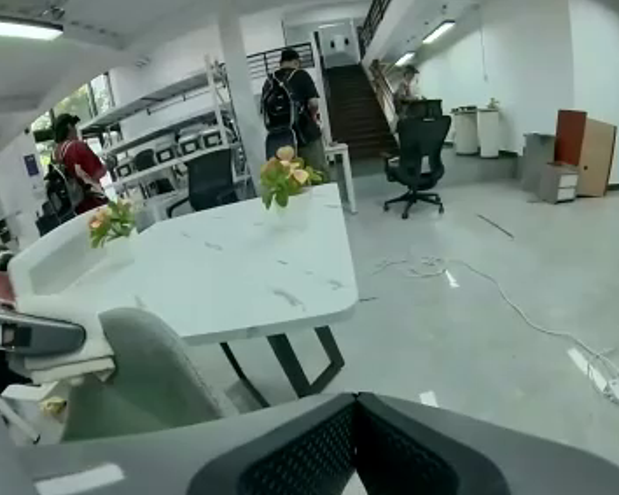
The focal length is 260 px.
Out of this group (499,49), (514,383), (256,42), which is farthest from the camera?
(256,42)

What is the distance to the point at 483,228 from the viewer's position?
194.1cm

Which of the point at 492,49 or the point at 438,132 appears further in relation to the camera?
the point at 492,49

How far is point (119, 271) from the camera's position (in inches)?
21.94

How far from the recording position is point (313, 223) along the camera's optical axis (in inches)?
20.95

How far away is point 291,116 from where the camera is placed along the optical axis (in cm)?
217.2

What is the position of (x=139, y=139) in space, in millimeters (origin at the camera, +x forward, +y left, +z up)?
(2896, 2061, 1287)

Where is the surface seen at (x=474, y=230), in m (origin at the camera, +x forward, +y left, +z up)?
(1.947, -1.377, 0.165)

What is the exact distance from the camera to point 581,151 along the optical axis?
185.2 cm

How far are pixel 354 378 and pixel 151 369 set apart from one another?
95.2 cm

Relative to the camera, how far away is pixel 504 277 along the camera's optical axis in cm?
130.4

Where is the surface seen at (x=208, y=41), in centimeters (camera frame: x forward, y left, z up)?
(582.5, 273.4, 521.5)

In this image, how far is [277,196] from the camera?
0.468 meters

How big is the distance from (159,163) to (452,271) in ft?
11.073

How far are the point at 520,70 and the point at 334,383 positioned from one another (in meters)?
4.256

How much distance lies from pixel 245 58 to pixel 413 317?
344.0 cm

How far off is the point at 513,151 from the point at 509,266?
2.897 m

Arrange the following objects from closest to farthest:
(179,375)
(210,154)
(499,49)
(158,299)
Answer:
(179,375)
(158,299)
(210,154)
(499,49)

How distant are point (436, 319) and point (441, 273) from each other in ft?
1.438

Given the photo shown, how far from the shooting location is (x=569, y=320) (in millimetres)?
860

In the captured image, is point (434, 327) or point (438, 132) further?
point (438, 132)

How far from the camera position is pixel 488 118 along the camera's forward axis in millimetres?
3140

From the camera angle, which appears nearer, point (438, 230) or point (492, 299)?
point (492, 299)
